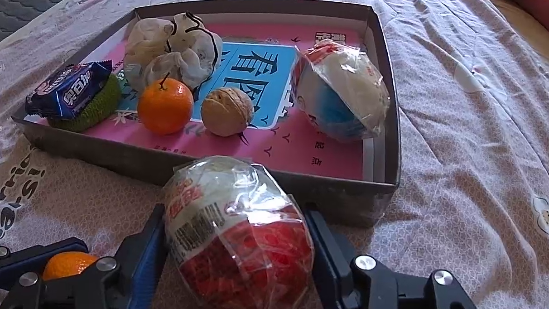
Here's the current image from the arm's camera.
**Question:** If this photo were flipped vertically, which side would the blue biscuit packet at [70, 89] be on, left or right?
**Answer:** left

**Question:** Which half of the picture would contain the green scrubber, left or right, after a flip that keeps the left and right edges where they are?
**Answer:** left

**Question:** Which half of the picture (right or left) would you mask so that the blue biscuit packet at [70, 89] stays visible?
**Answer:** right

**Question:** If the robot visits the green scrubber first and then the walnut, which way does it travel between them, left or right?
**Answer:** right

